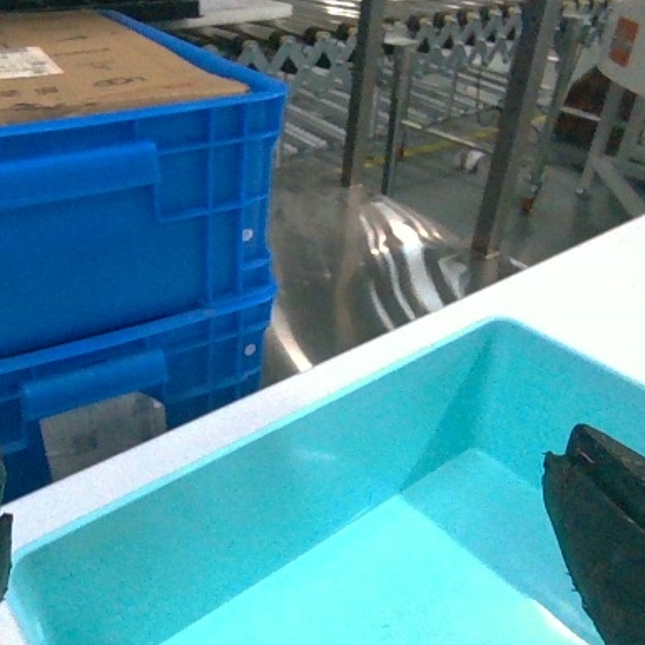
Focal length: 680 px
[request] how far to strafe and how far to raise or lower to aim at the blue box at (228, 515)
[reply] left: 0.6 cm; down: 18.9 cm
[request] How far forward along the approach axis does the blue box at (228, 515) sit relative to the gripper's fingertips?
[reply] 15.0 cm
